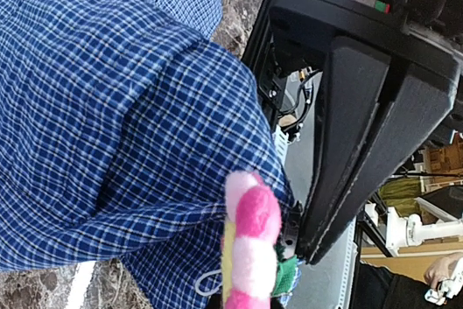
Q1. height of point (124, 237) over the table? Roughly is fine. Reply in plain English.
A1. Measured up from the table, point (124, 237) is at 163 millimeters.

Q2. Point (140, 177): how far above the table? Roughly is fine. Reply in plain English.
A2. Point (140, 177) is 146 millimeters above the table.

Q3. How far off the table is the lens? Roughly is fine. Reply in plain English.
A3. The camera is 269 millimeters above the table.

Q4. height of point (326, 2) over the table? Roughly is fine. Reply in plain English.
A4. Relative to the table, the height of point (326, 2) is 242 millimeters.

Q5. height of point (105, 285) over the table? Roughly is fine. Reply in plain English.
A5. Measured up from the table, point (105, 285) is at 0 millimeters.

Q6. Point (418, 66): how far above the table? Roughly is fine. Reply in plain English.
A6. Measured up from the table, point (418, 66) is at 265 millimeters.

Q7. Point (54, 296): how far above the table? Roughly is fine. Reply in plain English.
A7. Measured up from the table, point (54, 296) is at 0 millimeters.

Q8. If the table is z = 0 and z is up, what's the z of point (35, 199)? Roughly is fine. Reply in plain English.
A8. Measured up from the table, point (35, 199) is at 110 millimeters.

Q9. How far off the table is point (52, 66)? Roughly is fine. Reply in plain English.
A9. Point (52, 66) is 139 millimeters above the table.

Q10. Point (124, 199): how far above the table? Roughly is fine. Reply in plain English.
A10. Measured up from the table, point (124, 199) is at 137 millimeters.

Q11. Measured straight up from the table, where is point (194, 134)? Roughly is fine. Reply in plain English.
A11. Point (194, 134) is 177 millimeters above the table.

